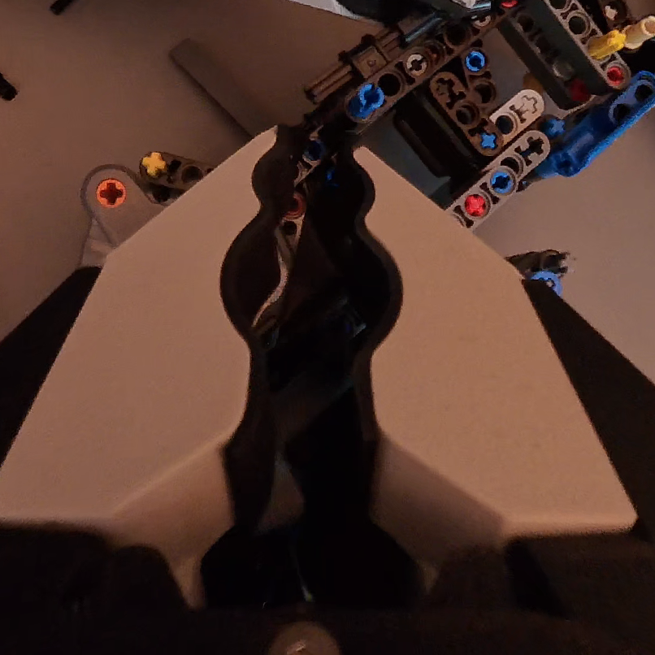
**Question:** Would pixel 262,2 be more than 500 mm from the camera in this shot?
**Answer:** no

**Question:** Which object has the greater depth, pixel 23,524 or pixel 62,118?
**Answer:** pixel 62,118

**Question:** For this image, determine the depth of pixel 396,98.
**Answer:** 135 mm

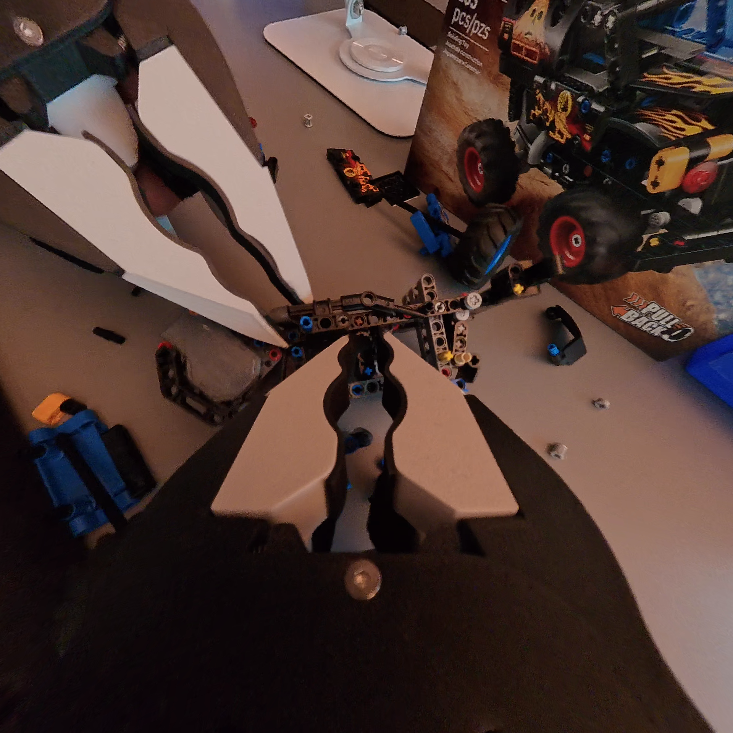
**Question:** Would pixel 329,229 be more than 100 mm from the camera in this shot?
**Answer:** yes

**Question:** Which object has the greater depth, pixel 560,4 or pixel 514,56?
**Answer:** pixel 514,56

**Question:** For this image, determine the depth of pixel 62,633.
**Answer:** 93 mm

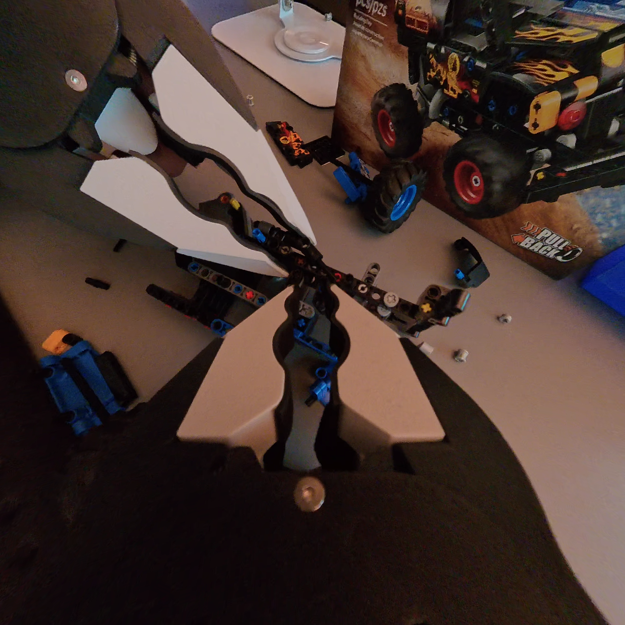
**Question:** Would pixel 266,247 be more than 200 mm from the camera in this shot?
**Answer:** no

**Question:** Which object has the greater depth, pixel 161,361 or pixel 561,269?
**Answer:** pixel 561,269

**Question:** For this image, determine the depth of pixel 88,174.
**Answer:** 106 mm

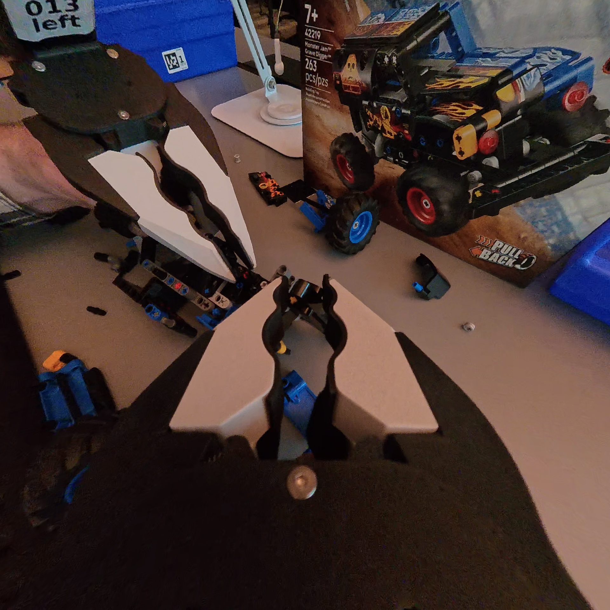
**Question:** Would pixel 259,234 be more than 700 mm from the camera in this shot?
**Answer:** no

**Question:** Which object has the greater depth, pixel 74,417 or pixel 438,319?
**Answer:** pixel 438,319

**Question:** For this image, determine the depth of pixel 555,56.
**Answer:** 136 mm

